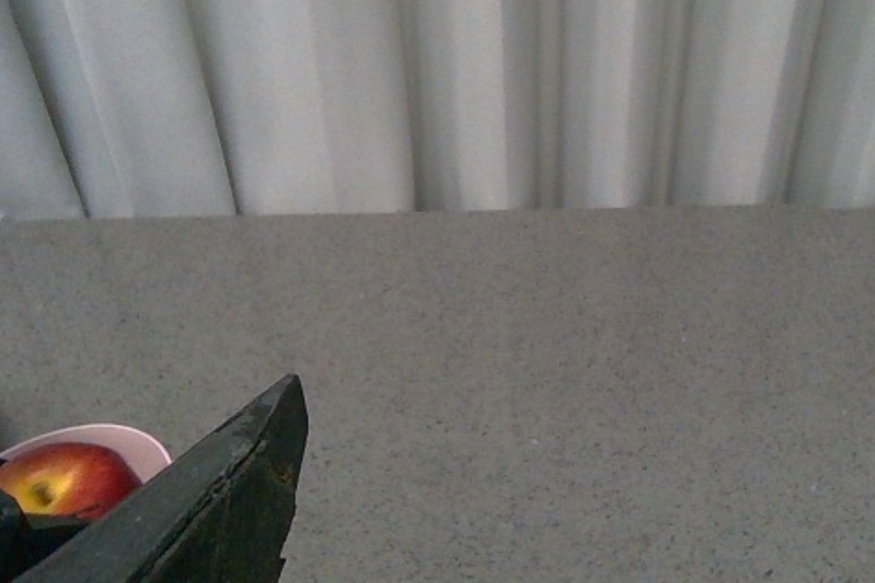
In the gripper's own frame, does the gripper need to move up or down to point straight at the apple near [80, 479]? down
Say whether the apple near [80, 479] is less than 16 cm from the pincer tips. no
